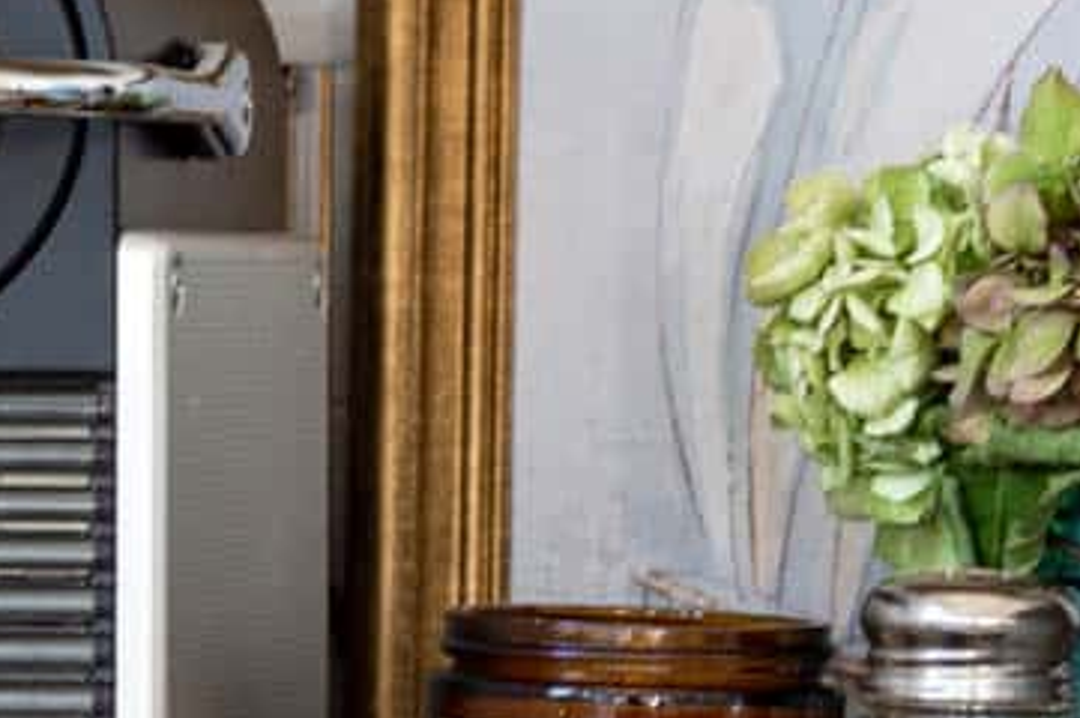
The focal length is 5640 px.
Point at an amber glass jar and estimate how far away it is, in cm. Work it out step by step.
Pixel: (626, 701)
Opposite edges: (432, 707), (833, 692)
Apparent size = sqrt((833 - 432)**2 + (707 - 692)**2) = 401 px
Physical size ~ 7.7 cm
Depth = focal length * physical size / apparent size = 5640 * 7.7 / 401 = 108.3 cm
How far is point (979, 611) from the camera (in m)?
1.067
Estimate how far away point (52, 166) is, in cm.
102.5
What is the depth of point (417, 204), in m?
1.235
